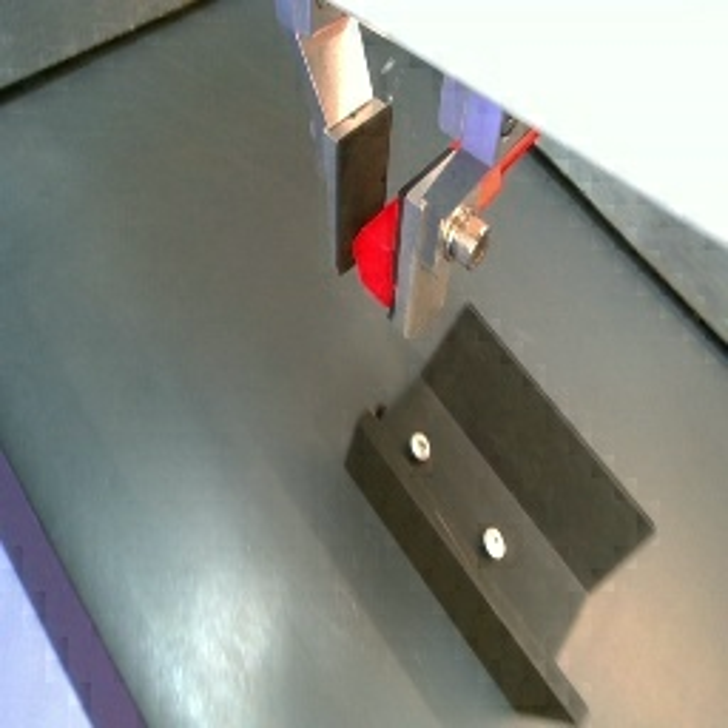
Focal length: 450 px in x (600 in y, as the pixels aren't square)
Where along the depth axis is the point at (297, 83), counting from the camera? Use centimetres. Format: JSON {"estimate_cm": 32.4}
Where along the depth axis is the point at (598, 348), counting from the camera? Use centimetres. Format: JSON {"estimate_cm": 28.3}
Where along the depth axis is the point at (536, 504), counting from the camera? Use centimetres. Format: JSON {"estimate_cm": 22.7}
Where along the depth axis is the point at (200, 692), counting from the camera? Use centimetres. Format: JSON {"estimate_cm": 18.8}
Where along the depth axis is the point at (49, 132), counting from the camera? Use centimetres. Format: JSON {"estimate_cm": 27.7}
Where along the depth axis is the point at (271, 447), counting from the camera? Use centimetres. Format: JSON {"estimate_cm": 22.9}
